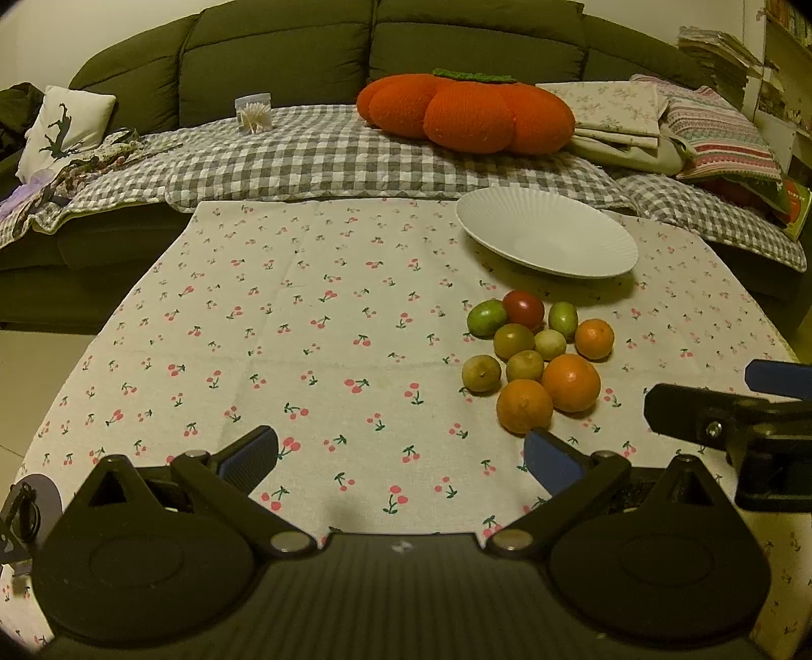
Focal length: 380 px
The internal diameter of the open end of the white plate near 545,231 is 195 mm.
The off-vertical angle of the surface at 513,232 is 69 deg.
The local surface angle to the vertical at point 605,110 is 59 deg.
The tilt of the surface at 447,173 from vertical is 59 deg.
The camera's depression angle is 42 deg.
